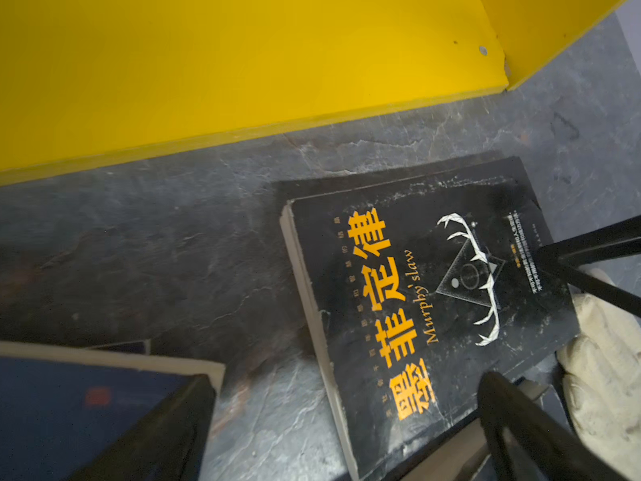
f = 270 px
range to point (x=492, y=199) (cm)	20.6
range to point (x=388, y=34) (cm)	21.7
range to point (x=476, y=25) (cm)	25.2
